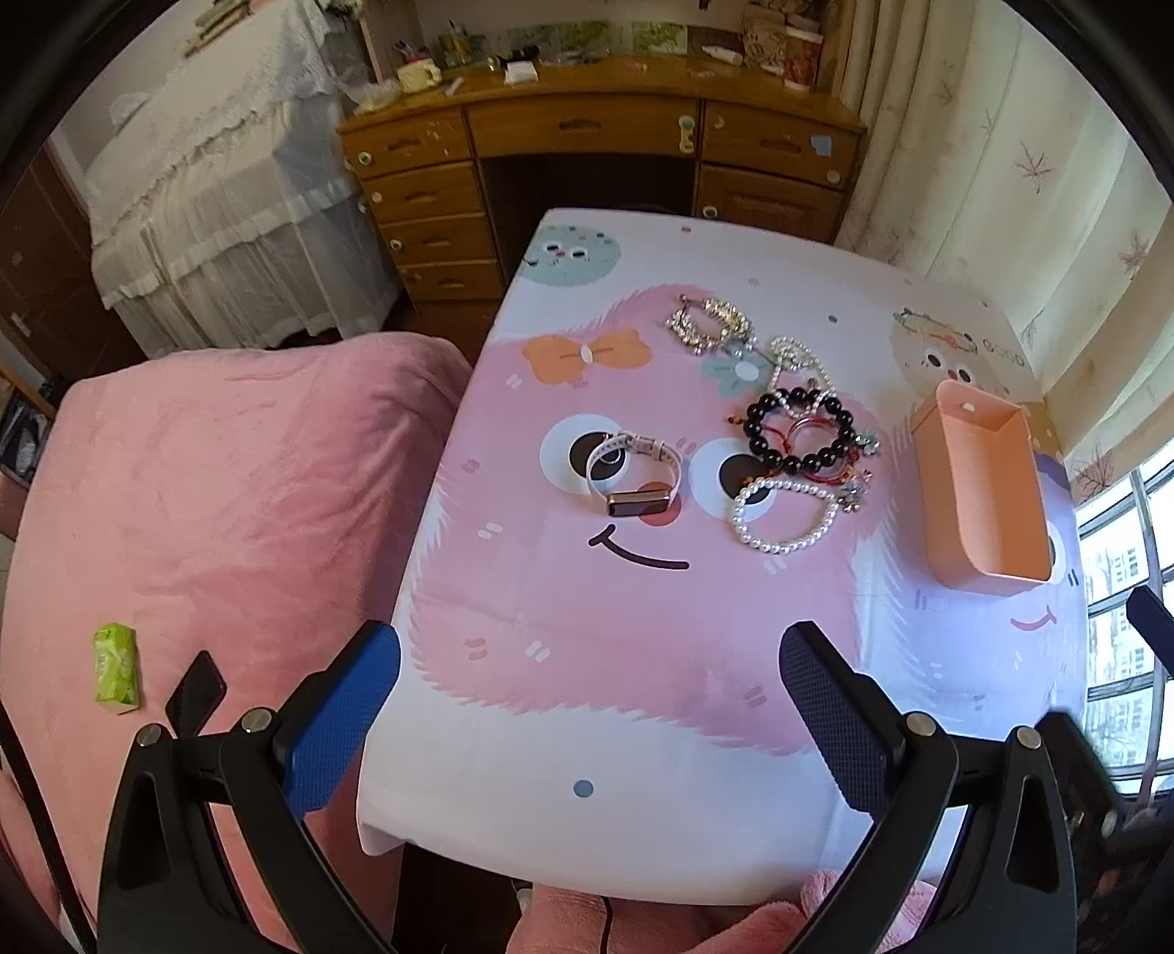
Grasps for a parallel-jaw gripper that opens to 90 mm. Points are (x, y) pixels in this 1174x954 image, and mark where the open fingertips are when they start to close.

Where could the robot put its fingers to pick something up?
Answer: [[765, 390], [833, 475]]

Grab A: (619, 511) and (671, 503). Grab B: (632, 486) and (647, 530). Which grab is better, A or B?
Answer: B

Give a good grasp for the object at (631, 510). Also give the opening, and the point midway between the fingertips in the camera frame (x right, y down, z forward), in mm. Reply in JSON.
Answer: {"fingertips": [[639, 487], [652, 528]], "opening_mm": 32, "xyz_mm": [42, 7, 311]}

